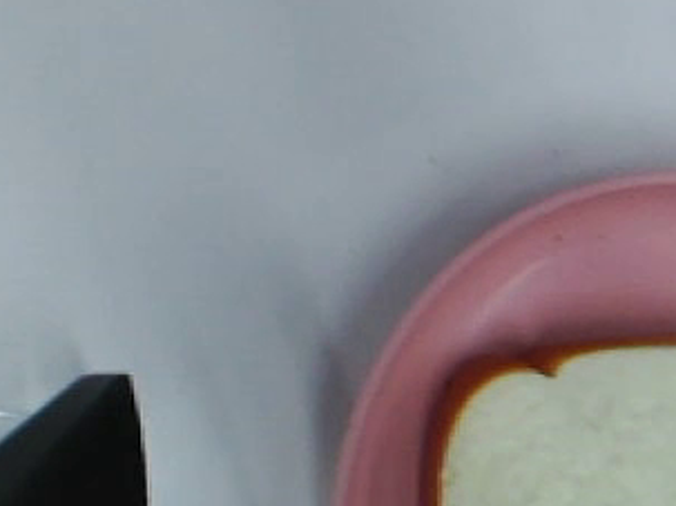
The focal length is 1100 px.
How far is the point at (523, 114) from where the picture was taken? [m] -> 0.333 m
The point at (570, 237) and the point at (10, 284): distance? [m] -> 0.159 m
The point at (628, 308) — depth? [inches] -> 12.8 in
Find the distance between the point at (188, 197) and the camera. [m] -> 0.324 m
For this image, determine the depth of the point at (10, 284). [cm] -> 31.9 cm
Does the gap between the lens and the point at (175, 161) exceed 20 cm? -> yes
